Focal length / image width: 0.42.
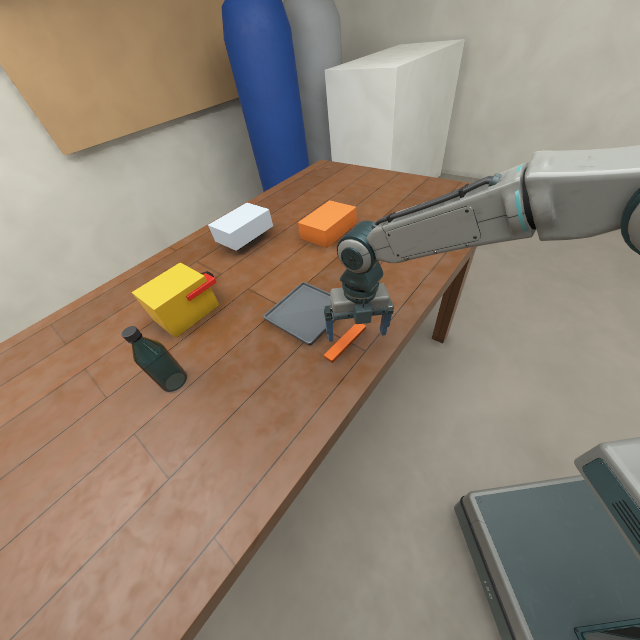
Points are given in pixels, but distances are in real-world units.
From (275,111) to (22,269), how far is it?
2156 millimetres

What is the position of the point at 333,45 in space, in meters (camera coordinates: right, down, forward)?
(0.106, -2.148, 2.252)

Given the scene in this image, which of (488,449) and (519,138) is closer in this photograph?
(488,449)

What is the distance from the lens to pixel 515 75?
2.412m

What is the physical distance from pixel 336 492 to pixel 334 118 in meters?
2.641

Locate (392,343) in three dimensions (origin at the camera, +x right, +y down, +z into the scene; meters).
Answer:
(0.170, 0.055, 0.676)

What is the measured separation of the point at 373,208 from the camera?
1.126 meters

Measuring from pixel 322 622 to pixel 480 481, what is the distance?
0.783 m

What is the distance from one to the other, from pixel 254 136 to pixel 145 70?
83.2 centimetres

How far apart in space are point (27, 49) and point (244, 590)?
2.948 meters

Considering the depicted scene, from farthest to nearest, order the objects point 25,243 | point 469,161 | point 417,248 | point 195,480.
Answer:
1. point 469,161
2. point 25,243
3. point 195,480
4. point 417,248

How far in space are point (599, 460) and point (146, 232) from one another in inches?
121.47

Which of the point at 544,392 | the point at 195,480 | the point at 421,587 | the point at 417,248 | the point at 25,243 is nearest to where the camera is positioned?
the point at 417,248

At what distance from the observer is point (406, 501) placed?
118.5 cm

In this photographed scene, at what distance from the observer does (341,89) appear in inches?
85.71

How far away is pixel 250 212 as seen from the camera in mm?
1007

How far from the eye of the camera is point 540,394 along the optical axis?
1.420 metres

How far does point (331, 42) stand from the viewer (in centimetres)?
223.1

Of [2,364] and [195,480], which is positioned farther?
[2,364]

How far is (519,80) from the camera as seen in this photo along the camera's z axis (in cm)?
241.6

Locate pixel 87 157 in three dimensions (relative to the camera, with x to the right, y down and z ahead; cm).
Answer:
(-167.8, -117.3, 207.8)

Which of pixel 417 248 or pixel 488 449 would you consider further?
pixel 488 449

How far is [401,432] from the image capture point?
4.511 feet
